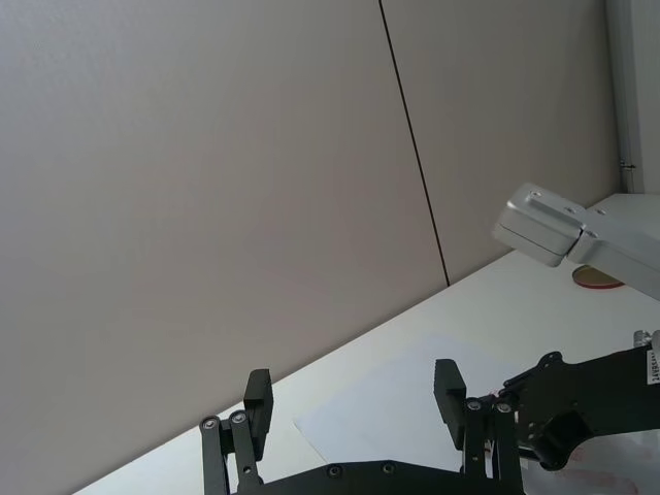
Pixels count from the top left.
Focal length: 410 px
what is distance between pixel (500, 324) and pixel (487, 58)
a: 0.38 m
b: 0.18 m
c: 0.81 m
a: 0.38 m
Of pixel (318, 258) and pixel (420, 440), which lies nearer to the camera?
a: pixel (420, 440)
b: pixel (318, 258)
a: pixel (420, 440)
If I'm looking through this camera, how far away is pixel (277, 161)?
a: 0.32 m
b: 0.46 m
b: 0.46 m
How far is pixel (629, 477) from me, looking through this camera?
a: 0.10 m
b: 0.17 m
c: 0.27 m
c: 0.27 m
